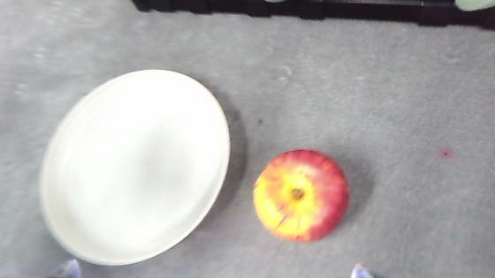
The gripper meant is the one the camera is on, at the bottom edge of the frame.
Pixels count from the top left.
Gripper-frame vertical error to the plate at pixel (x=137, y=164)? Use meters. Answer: 0.043 m down
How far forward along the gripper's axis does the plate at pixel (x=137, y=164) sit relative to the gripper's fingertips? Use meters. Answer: Approximately 0.281 m
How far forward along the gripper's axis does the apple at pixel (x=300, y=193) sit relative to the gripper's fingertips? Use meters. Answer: Approximately 0.154 m
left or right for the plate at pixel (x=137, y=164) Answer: Left
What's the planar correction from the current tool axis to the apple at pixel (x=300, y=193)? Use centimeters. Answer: 5.9 cm to the right / 2.8 cm down
